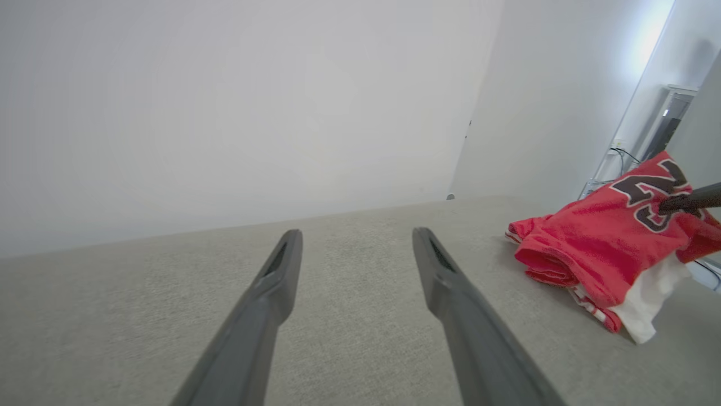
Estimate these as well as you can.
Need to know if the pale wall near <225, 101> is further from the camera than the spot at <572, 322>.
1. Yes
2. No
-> 1.
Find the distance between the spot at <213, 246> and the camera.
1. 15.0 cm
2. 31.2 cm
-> 2.
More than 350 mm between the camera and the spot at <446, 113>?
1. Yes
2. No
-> 1.
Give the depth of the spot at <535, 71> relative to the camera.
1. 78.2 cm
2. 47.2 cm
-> 1.
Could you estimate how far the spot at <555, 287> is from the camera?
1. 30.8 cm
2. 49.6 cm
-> 1.
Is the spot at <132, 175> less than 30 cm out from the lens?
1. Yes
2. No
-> 2.
